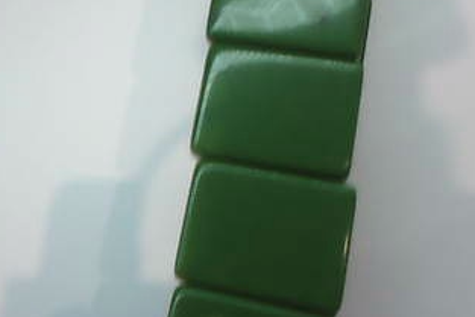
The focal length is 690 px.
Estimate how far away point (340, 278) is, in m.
0.173
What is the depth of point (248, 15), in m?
0.193
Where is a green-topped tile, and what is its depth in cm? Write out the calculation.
Location: (264, 232)
Opposite edges: (184, 220), (346, 251)
Size in the image = sqrt((346 - 184)^2 + (251 - 220)^2) = 165 px
Actual size: about 4.2 cm
Depth = focal length * actual size / size in the image = 690 * 4.2 / 165 = 17.6 cm
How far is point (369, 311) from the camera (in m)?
0.213
